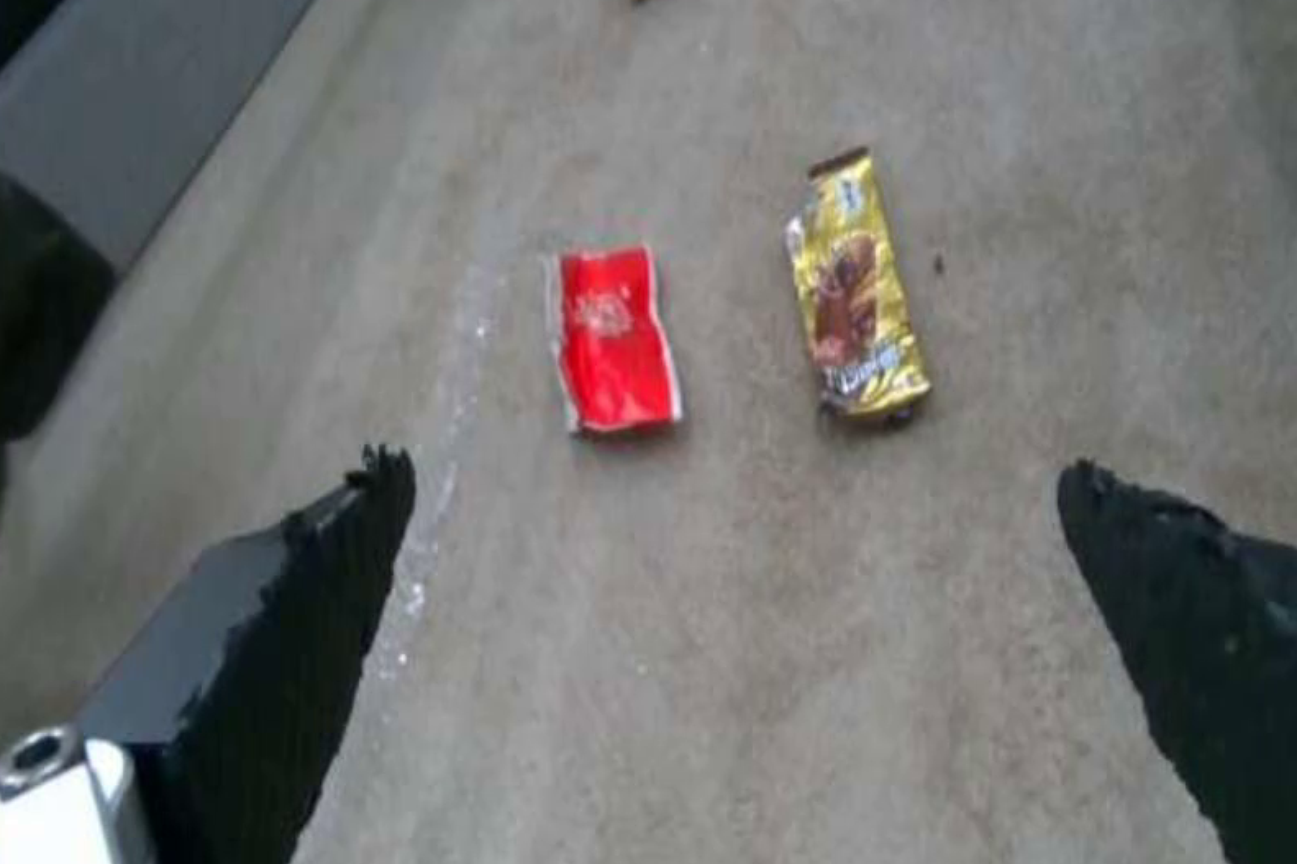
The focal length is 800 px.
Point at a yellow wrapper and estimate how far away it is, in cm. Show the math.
Position in the image: (863, 341)
Opposite edges: (799, 302), (897, 277)
Span in the image = √((897 - 799)² + (302 - 277)²) = 101 px
Actual span ≈ 7.1 cm
Depth = focal length · actual span / span in the image = 800 · 7.1 / 101 = 56.2 cm
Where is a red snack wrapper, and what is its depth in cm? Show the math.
Position in the image: (605, 330)
Opposite edges: (592, 253), (628, 429)
Span in the image = √((628 - 592)² + (429 - 253)²) = 180 px
Actual span ≈ 14.1 cm
Depth = focal length · actual span / span in the image = 800 · 14.1 / 180 = 62.7 cm
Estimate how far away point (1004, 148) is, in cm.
62.7
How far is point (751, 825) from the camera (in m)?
0.432
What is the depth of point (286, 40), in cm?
115.0
